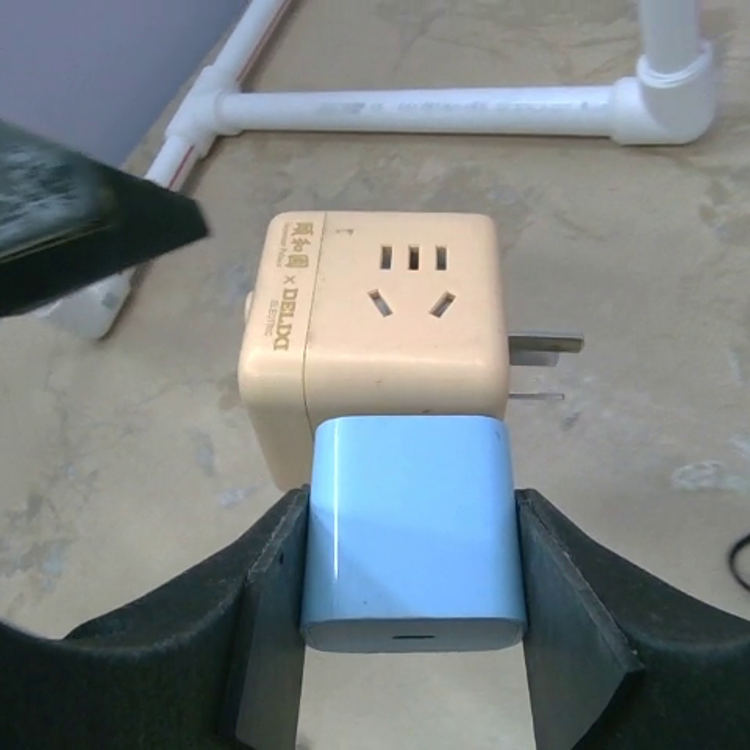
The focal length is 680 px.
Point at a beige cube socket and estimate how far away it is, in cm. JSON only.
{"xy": [377, 339], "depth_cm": 14.3}
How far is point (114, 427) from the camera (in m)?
0.44
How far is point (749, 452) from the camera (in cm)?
27.6
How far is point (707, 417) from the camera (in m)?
0.29
